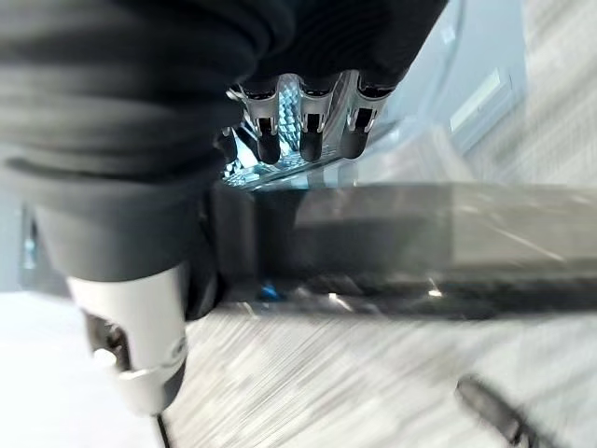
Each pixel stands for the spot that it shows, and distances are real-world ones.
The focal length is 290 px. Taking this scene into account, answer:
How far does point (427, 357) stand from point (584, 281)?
1.977ft

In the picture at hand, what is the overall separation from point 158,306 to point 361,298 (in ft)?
0.20

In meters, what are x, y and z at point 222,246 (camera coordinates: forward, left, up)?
(0.096, 0.020, -0.003)

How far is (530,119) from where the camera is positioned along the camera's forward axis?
52.2cm

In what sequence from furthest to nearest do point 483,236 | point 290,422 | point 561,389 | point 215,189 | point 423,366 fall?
point 290,422 → point 423,366 → point 561,389 → point 483,236 → point 215,189

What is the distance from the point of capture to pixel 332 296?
0.358ft

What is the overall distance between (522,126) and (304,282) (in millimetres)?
622

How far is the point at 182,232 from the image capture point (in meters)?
0.06

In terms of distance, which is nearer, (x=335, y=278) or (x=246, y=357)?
(x=335, y=278)

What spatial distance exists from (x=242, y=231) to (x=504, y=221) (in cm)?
14.1

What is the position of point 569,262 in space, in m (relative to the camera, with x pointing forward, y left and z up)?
(0.145, -0.141, -0.012)

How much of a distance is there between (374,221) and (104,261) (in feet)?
0.29

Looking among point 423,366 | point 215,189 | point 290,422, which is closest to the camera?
point 215,189

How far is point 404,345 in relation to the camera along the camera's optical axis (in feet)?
2.22

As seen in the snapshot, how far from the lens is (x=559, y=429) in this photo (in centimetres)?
50.4

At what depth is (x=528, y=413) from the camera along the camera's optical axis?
1.749 ft

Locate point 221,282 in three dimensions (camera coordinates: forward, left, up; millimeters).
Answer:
(99, 21, -15)

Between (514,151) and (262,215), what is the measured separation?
65.0cm

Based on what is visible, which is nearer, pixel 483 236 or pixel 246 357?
pixel 483 236

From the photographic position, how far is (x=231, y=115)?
0.06 m

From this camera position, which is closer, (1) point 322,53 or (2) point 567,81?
(1) point 322,53

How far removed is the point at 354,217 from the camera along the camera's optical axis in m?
0.11

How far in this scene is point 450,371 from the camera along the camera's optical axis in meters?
0.62
